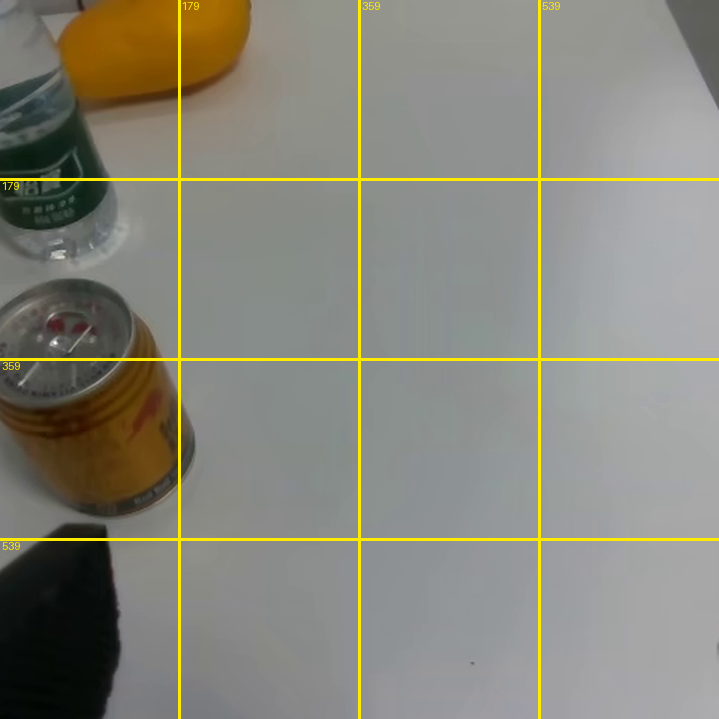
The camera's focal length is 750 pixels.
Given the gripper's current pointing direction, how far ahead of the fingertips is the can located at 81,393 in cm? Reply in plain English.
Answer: It's 20.4 cm.
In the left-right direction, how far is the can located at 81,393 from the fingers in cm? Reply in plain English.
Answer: Something like 14.1 cm to the left.
